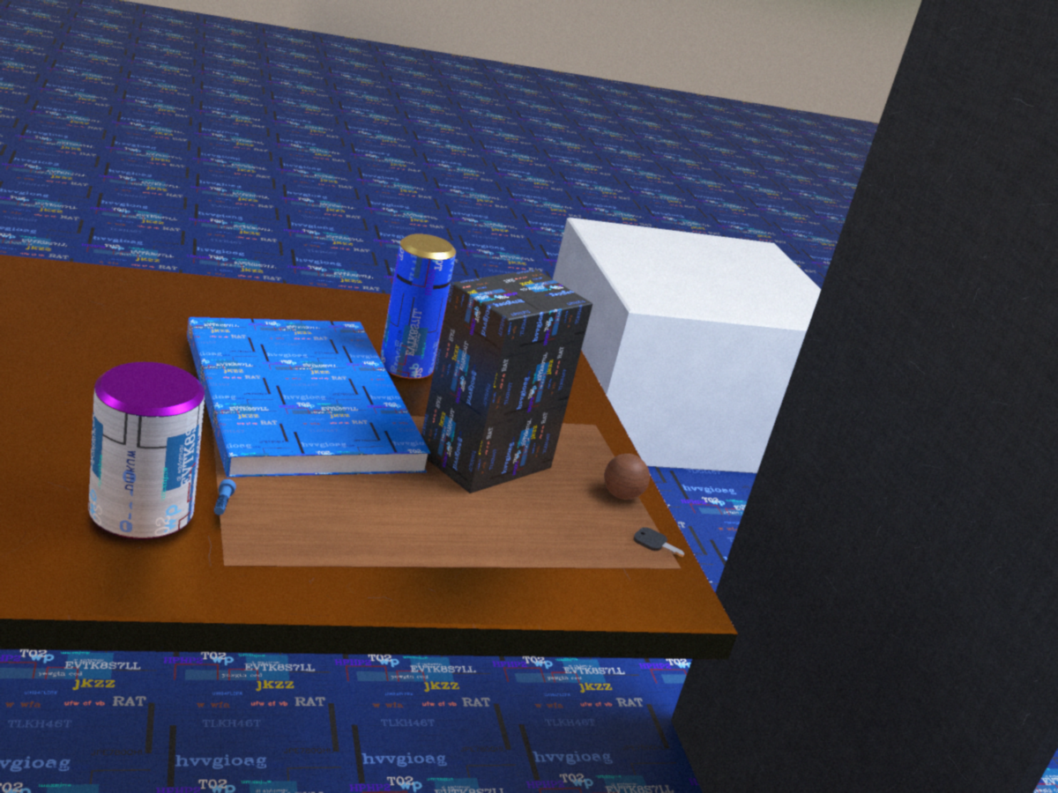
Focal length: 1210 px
Q1. Estimate the camera's range to the can located at (145,449). Tell me briefly.
A1. Around 829 millimeters.

Q2. please estimate depth for the book located at (301,399)
Answer in a sentence.
A2. The depth is 1052 millimeters.

Q3. I want to know how far the box located at (502,377) is from the camera. Answer in a sentence.
A3. It's 967 millimeters away.

Q4. At what distance from the camera does the bolt located at (224,495) appear? Tell me briefly.
A4. 920 millimeters, roughly.

